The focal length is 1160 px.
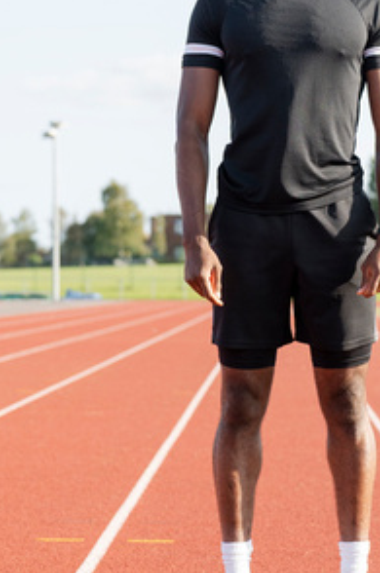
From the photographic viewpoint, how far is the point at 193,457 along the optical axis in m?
7.08

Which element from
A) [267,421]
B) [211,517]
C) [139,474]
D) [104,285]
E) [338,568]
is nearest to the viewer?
[338,568]

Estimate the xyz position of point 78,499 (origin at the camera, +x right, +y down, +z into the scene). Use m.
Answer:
(-0.54, 1.04, 5.79)

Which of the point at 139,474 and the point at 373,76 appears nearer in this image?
the point at 373,76

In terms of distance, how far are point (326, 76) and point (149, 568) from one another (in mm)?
2076

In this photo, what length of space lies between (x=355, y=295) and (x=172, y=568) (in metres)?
1.56

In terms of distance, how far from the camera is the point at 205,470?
6.62 m

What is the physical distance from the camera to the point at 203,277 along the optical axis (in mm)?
3370

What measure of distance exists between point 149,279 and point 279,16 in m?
68.1

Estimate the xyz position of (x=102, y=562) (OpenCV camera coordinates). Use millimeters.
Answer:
(-332, 1057, 4556)

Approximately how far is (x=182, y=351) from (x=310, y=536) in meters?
11.7

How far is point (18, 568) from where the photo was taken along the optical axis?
14.8 ft

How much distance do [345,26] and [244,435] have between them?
1.27 m

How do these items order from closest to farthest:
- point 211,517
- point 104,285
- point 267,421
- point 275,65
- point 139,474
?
point 275,65 → point 211,517 → point 139,474 → point 267,421 → point 104,285

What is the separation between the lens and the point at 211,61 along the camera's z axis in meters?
3.47

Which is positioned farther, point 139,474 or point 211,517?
point 139,474

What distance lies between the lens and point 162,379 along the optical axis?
12314 millimetres

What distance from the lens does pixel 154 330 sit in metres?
23.1

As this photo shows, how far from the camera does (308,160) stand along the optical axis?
3.37m

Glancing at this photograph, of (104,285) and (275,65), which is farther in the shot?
(104,285)

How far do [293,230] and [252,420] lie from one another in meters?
0.61

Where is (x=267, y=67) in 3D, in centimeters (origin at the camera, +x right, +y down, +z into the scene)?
(22, -63, 334)

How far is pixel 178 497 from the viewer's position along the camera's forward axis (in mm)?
5822
